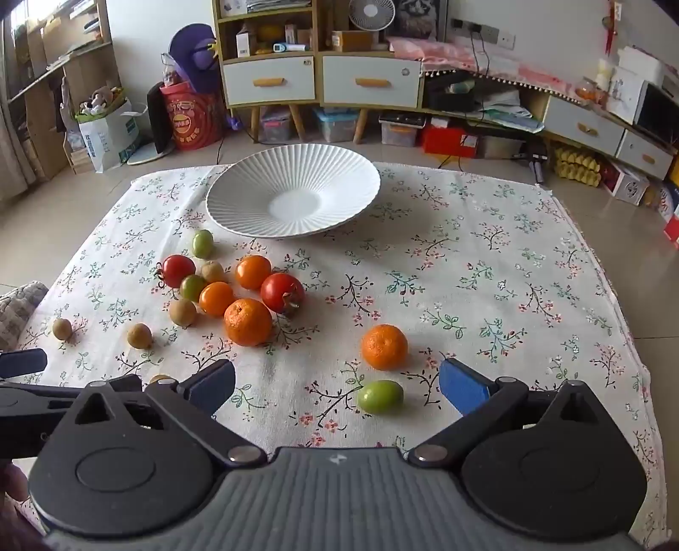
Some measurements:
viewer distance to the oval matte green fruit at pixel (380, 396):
21.8 centimeters
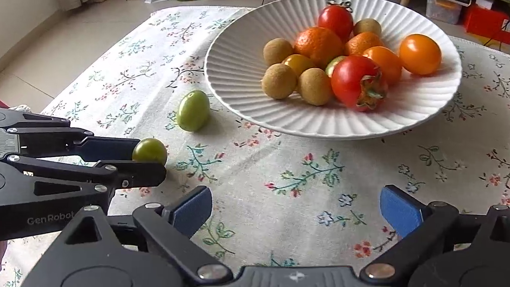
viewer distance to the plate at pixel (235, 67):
22.7 centimeters
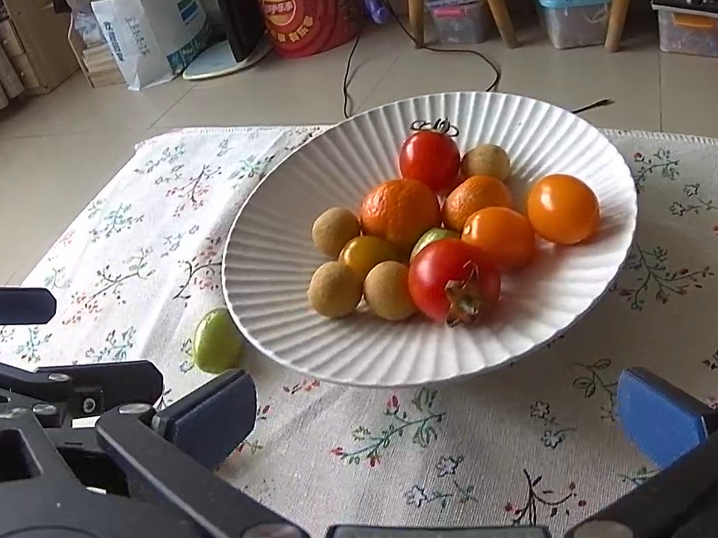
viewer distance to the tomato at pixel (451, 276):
22.4 centimeters
